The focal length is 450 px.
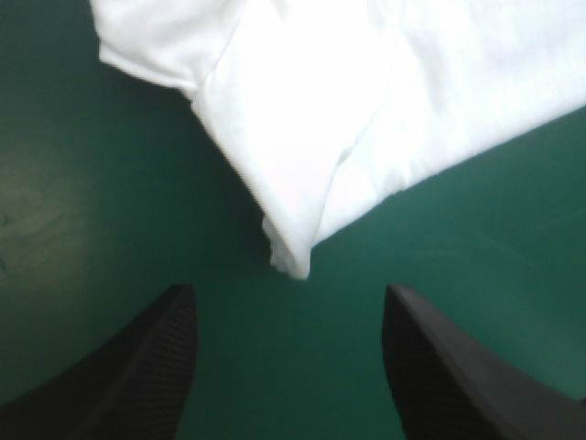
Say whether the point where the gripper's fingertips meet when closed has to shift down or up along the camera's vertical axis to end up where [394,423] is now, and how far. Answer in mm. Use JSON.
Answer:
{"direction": "down", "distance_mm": 70}

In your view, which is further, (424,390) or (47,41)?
(47,41)

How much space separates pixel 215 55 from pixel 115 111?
0.146ft

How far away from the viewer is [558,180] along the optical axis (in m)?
0.19

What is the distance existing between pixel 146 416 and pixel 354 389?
0.14 m

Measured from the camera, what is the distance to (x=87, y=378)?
0.245 feet

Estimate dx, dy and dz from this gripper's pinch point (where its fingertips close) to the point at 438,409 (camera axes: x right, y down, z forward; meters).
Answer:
(0.026, 0.007, -0.037)

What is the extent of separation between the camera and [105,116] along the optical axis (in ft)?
0.54

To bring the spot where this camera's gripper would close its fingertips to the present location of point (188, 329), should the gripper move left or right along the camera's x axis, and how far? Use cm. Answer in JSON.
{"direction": "left", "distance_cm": 2.6}

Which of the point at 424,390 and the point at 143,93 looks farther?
the point at 143,93

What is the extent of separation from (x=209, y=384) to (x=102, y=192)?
0.09 meters

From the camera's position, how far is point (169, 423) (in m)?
0.10

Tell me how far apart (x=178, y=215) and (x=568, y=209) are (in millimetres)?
162

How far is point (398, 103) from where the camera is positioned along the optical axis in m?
0.17

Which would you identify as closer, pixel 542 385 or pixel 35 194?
pixel 542 385

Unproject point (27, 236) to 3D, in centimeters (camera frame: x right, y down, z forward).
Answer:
(-9.7, 1.4, 16.9)

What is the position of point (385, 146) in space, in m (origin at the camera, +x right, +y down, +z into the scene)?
(0.037, -0.020, 0.175)

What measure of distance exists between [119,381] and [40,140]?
119 mm

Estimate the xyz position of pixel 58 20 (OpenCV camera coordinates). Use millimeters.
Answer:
(-78, -60, 155)

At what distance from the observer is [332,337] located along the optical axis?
19.2 cm

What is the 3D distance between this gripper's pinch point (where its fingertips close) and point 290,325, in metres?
0.07

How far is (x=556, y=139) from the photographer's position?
0.613 ft

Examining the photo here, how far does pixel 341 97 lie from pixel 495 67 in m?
0.06

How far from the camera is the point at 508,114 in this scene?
178mm

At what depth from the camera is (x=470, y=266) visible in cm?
19.3
